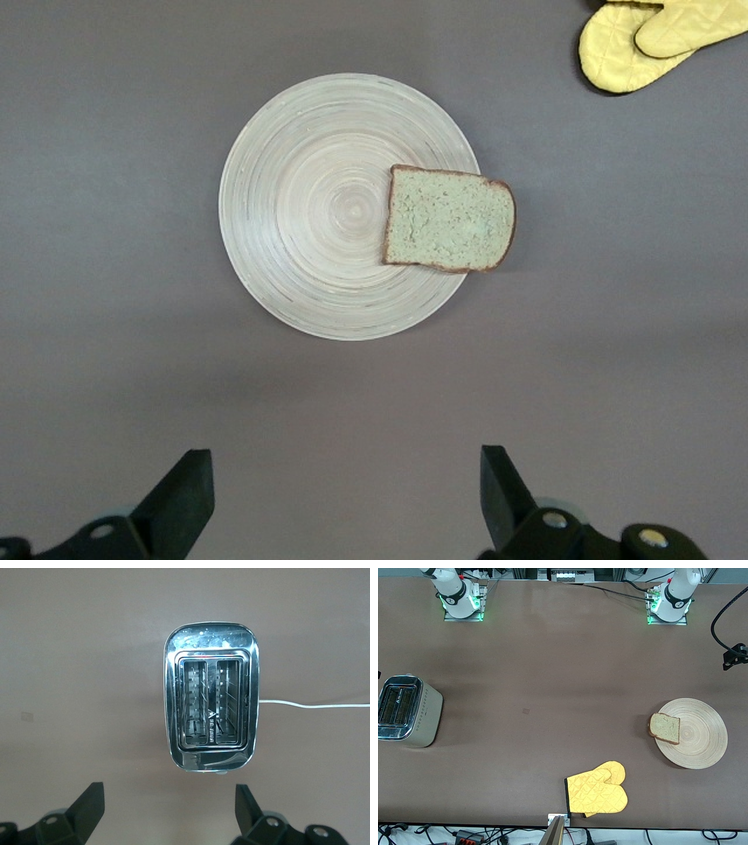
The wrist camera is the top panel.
> What direction, left or right, puts the gripper in line with the plate at pixel (309, 221)?
left
> I want to point straight at the plate at pixel (309, 221). In my camera view, up or down?
up
